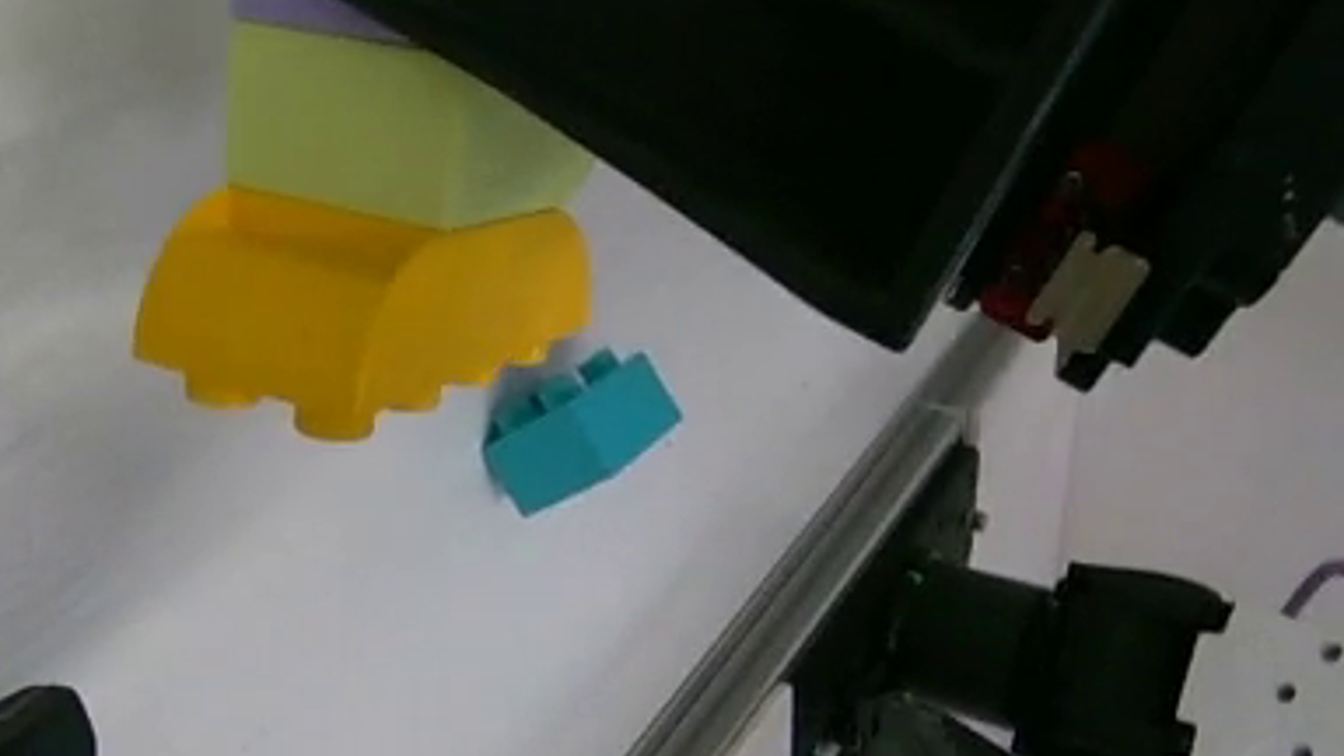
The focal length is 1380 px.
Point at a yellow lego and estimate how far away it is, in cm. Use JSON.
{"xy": [341, 316], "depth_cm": 15.3}
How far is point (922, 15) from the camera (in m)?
0.120
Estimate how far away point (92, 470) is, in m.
0.227
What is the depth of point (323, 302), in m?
0.153
